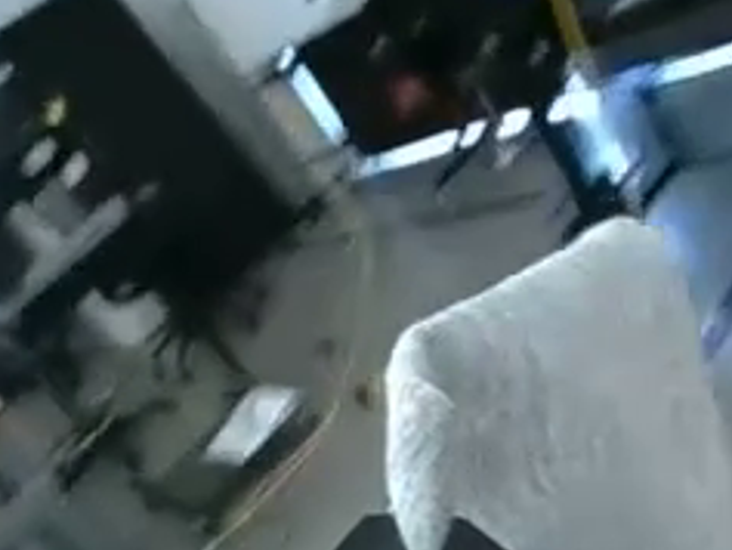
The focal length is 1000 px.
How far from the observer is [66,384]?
3.330 m

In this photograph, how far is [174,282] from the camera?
350.5 cm

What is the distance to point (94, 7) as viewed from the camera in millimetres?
3431

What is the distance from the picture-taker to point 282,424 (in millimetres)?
3138

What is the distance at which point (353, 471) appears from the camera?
109.38 inches

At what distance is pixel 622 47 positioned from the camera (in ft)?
8.293

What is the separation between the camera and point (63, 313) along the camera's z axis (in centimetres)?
334.4

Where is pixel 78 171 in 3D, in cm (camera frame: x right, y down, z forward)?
(-96.7, -34.1, 338.7)

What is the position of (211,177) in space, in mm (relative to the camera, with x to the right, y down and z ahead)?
(-547, -335, 3577)

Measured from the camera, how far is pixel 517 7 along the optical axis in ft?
9.346

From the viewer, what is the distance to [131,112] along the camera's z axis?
3.471m
